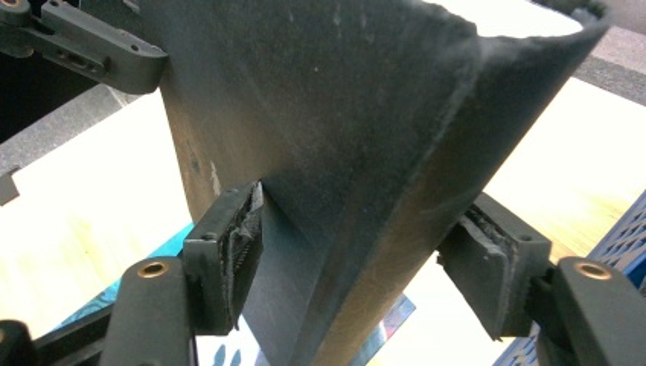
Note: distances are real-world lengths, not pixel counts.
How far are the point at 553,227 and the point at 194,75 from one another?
28.6 cm

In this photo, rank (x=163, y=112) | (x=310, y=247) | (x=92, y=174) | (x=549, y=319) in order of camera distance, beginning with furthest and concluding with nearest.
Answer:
(x=163, y=112) → (x=92, y=174) → (x=310, y=247) → (x=549, y=319)

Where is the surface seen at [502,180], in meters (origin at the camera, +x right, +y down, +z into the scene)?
(0.161, -0.003, 0.293)

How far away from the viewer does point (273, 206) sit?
0.316ft

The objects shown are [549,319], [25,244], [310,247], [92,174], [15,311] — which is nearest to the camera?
[549,319]

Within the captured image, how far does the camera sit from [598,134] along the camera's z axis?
0.31 metres

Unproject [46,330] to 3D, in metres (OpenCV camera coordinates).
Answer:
(-0.231, 0.123, 0.275)

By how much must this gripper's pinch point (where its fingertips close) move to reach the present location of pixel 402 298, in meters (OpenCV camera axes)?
(0.046, 0.069, 0.111)

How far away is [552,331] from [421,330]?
0.638ft

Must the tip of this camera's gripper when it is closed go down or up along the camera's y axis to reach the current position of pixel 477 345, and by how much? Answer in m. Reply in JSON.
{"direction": "down", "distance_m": 0.104}

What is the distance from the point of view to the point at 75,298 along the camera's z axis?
287 millimetres

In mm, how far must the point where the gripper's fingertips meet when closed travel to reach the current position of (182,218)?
251

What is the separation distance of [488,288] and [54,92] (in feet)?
5.10

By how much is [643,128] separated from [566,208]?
0.12m

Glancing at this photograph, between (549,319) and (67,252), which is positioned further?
(67,252)

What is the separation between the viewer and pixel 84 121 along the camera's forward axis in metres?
1.31

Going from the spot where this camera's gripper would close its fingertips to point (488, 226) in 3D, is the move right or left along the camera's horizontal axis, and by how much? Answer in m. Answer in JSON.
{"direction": "right", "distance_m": 0.029}

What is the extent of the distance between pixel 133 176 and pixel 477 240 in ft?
1.21

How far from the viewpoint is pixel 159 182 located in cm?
34.6

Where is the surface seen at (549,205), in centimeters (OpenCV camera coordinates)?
(19.2, 1.8, 27.6)

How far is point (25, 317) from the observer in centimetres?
28.4

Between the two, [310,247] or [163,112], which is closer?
[310,247]

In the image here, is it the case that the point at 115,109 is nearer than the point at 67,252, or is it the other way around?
the point at 67,252

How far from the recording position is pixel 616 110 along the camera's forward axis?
31.9cm

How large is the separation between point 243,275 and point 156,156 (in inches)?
13.37

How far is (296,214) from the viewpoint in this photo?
0.09 meters

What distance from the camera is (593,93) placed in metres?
0.33
